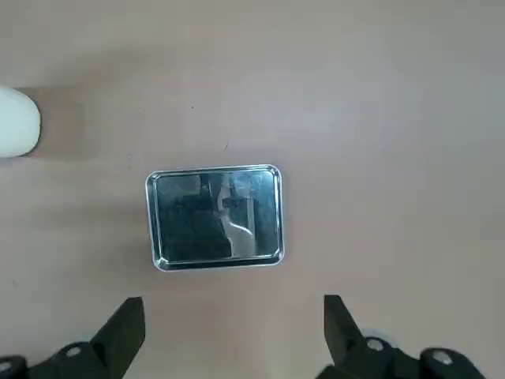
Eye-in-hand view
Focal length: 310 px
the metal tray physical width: 26.6 cm
